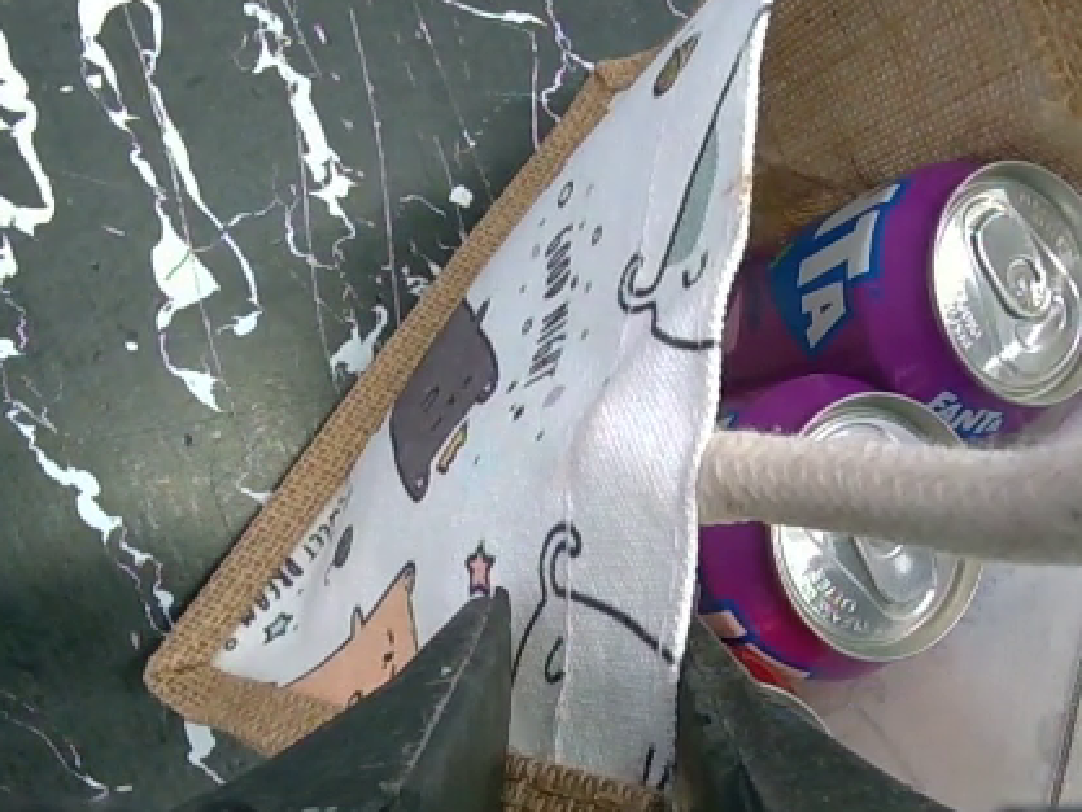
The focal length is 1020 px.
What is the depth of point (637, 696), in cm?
12.4
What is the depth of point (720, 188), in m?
0.136
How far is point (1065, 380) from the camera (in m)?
0.224
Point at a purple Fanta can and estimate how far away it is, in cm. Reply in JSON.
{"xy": [958, 289], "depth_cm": 21.4}
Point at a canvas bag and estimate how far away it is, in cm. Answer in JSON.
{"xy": [1015, 22], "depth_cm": 20.4}
